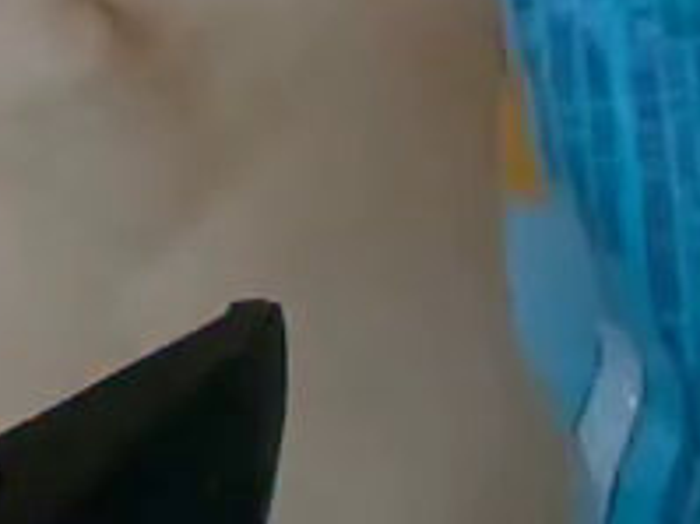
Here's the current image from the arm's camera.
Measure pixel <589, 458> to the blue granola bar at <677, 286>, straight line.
I'd say 1.9cm.
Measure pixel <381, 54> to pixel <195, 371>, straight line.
I'd say 3.9cm.
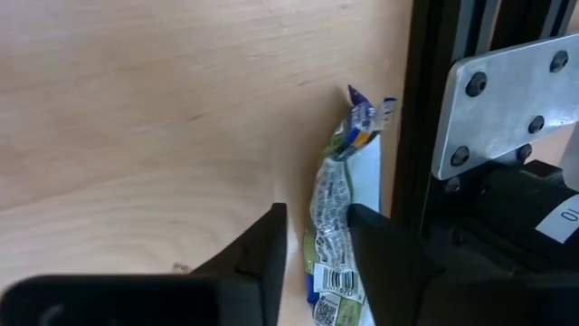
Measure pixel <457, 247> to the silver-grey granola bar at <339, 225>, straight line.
I'd say 5.7cm.
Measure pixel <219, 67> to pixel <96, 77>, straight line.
I'd say 3.2cm.
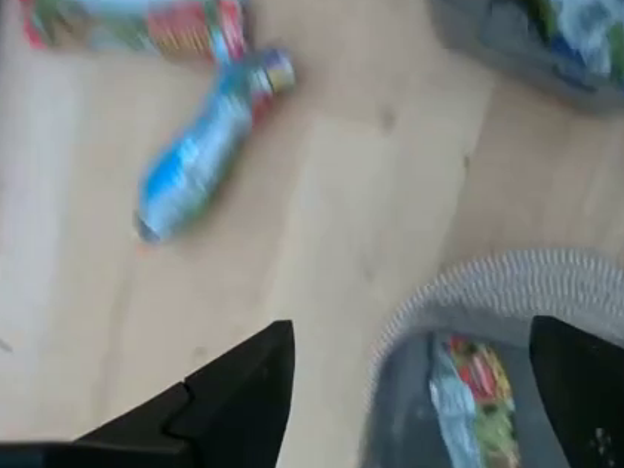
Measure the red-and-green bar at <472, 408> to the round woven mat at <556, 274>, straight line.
I'd say 8.7cm.
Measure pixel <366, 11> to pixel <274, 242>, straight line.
I'd say 14.2cm.
